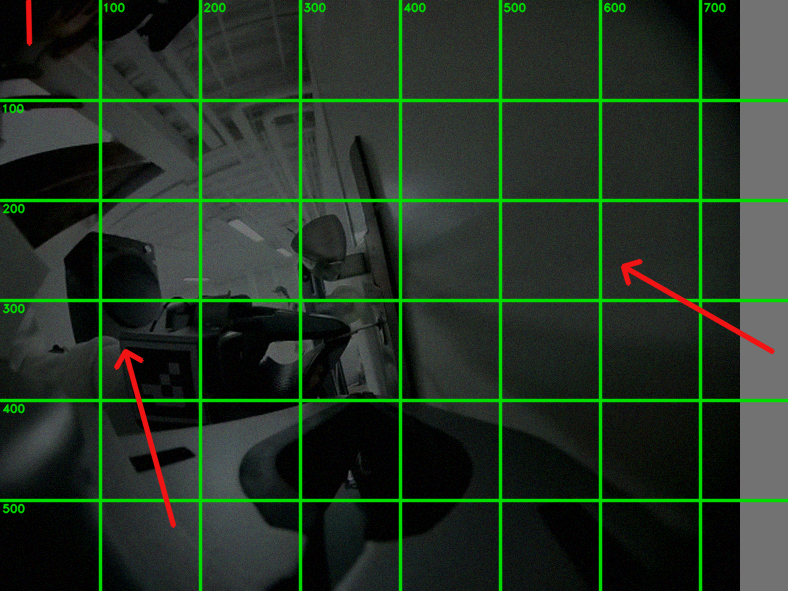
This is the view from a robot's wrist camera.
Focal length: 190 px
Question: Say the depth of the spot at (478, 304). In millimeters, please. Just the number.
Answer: 79

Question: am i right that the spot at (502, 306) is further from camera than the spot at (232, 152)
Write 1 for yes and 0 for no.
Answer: 0

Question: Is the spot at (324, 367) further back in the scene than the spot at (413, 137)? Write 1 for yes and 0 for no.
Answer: 1

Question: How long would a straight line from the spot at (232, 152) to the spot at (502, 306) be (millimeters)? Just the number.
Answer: 2018

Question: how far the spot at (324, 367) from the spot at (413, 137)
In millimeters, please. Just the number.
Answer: 182

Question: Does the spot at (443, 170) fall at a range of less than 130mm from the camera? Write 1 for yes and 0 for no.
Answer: 1

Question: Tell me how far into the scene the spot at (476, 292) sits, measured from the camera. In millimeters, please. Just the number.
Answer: 79

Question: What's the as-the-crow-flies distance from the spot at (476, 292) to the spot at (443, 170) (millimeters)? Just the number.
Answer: 58

